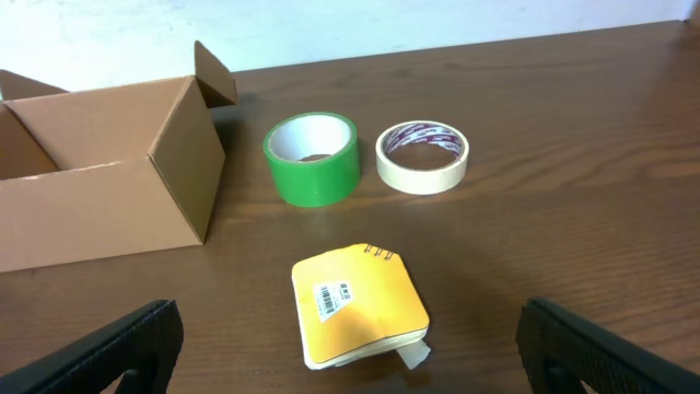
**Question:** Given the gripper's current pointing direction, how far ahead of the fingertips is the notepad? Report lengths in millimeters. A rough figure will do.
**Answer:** 110 mm

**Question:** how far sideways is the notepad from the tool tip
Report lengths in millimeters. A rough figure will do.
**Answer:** right by 5 mm

